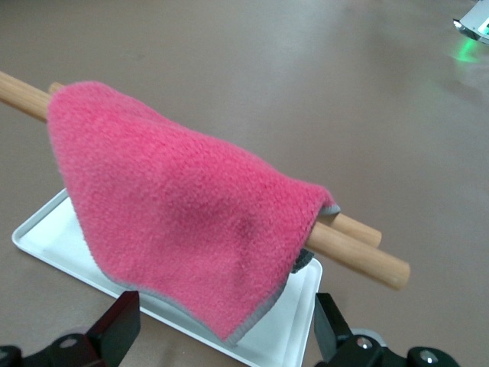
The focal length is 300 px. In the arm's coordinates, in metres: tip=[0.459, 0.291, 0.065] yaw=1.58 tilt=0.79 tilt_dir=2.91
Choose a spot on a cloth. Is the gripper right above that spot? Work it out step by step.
Cloth: pixel (191, 214)
Where the gripper would land: (228, 298)
Error right in the picture ~ -0.026 m
Error up in the picture ~ 0.022 m
Picture right, in the arm's axes = (cos(yaw), sin(yaw)) = (cos(1.58), sin(1.58)) = (-0.009, 1.000)
Picture up, in the arm's axes = (-sin(yaw), cos(yaw)) = (-1.000, -0.009)
Move = error right * picture right + error up * picture up = -0.026 * (-0.009, 1.000) + 0.022 * (-1.000, -0.009) = (-0.022, -0.026) m
Target = tip + move = (0.459, 0.291) + (-0.022, -0.026) = (0.437, 0.265) m
Distance to move = sqrt((-0.022)**2 + (-0.026)**2) = 0.034 m
Lined up (within 0.02 m)? 0.034 >= 0.02, so no
